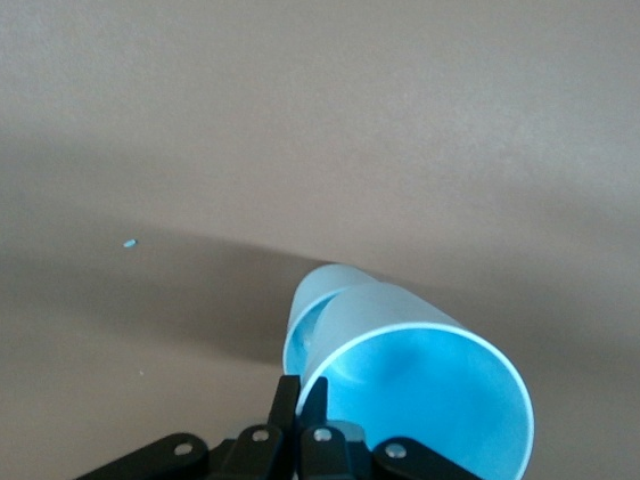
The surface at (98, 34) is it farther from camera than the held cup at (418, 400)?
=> Yes
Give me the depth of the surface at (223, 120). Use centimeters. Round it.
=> I'd say 27 centimeters.
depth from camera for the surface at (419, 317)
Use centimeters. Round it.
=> 14 centimeters, roughly.
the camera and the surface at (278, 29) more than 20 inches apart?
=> No
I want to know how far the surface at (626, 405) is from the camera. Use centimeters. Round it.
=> I'd estimate 34 centimeters.
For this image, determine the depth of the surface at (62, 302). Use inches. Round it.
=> It's about 11 inches away.
